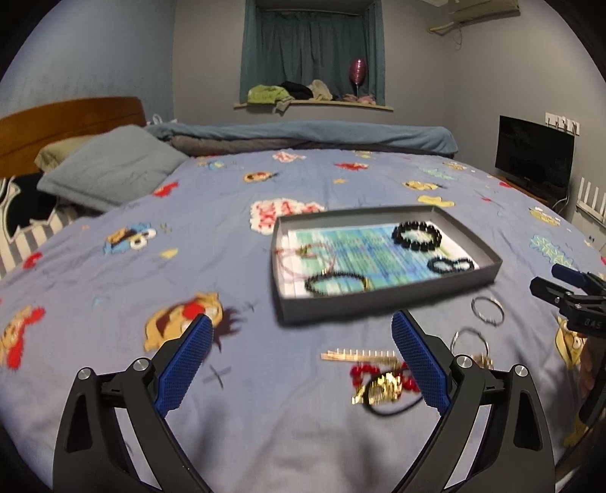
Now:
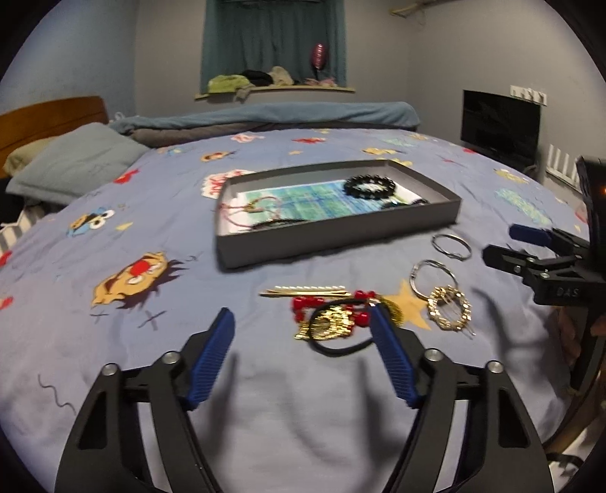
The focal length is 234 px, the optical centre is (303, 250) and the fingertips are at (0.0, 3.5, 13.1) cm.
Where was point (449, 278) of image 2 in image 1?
[483, 346]
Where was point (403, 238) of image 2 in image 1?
[447, 300]
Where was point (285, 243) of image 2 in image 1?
[343, 306]
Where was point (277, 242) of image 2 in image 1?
[336, 304]
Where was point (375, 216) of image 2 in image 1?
[426, 283]
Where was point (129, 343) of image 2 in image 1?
[194, 398]
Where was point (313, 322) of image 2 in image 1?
[368, 388]
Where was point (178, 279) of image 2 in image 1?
[239, 333]
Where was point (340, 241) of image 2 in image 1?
[392, 303]
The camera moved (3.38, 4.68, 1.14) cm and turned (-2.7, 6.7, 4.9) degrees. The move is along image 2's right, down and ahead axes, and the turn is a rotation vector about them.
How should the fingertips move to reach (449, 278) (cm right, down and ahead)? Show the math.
Match in image 1: (483, 346)
Lens distortion: too large to triangulate
Depth: about 18.1 cm
Right of the camera: about 13.2 cm
Down from the camera: about 2.5 cm
From the fingertips = (right, down, depth) - fingertips = (13.2, 2.5, 18.1) - (0.0, 3.5, 13.1) = (13.2, -1.0, 5.0) cm
Between the fingers? no
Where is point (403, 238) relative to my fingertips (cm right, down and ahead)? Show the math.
Match in image 1: (447, 300)
Lens distortion: too large to triangulate
Depth: about 23.4 cm
Right of the camera: about 10.8 cm
Down from the camera: about -1.3 cm
From the fingertips = (right, down, depth) - fingertips = (10.8, -1.3, 23.4) - (0.0, 3.5, 13.1) = (10.8, -4.8, 10.3) cm
Between the fingers? no
